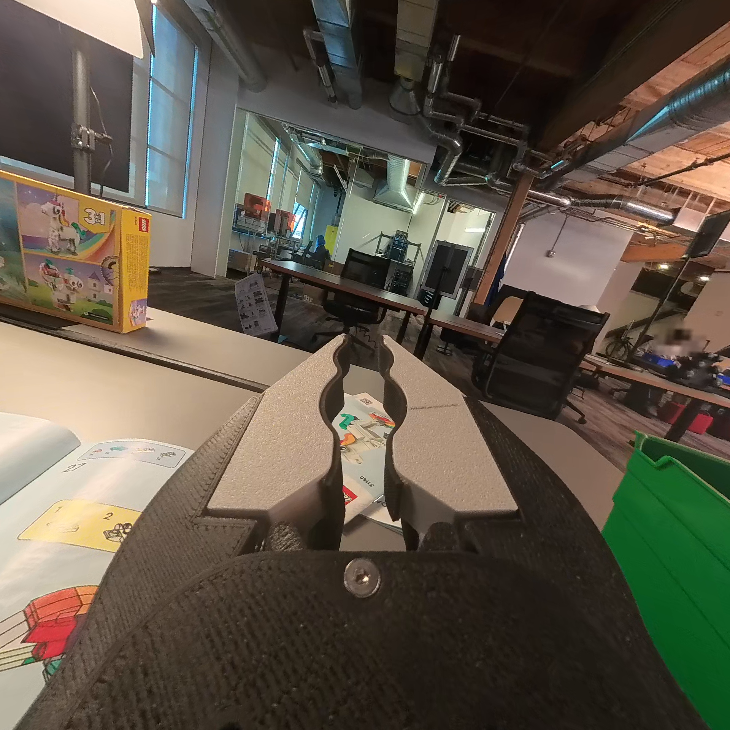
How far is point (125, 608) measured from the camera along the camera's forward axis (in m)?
0.05

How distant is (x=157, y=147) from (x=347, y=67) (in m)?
2.47

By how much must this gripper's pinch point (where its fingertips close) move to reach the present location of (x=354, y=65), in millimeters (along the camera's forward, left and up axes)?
(3080, 110, 3143)

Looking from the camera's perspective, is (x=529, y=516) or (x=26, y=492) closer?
(x=529, y=516)

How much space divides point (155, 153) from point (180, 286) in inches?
66.63

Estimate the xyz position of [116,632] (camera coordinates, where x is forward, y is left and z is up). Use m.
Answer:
(0.047, 0.038, -0.041)

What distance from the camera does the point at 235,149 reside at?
14.803ft

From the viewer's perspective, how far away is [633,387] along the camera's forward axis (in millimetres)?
4590

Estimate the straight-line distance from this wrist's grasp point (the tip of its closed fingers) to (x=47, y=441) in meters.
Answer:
0.20

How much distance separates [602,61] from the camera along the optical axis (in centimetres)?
293.0

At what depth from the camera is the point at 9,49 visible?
46.12 inches

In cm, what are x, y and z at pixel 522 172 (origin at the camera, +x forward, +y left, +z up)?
(415.5, -213.3, 261.8)

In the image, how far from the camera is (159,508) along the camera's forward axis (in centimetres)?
6.5

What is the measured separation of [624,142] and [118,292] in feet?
14.10

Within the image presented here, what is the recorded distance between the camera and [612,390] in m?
4.91

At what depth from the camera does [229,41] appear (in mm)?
3342

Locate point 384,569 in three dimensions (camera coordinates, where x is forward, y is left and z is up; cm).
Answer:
(5.1, -0.3, -3.4)

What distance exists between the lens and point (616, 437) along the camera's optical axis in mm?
2974

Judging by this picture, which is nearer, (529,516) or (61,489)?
(529,516)

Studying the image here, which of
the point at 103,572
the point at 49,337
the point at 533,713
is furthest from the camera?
the point at 49,337

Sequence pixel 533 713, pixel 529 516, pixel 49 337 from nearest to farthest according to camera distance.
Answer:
pixel 533 713, pixel 529 516, pixel 49 337

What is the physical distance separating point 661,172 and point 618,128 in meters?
1.67

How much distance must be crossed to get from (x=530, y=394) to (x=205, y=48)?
5.62 meters

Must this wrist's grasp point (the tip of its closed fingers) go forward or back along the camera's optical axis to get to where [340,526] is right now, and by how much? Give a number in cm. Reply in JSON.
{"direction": "forward", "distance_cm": 3.6}

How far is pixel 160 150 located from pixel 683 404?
766.6 centimetres

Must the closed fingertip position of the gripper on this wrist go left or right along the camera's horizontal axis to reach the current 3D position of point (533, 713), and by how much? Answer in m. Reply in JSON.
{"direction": "right", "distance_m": 0.021}

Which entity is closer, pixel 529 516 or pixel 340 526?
pixel 529 516
